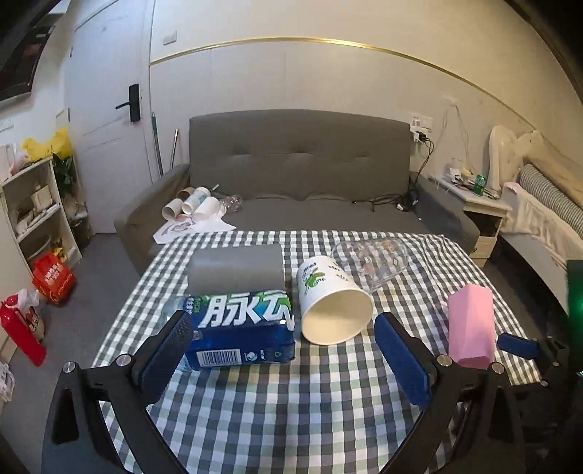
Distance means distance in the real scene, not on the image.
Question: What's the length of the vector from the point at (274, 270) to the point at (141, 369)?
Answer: 168 mm

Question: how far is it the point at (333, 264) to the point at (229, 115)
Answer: 1052 mm

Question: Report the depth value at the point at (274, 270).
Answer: 221 mm

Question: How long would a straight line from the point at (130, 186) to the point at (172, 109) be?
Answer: 621 mm

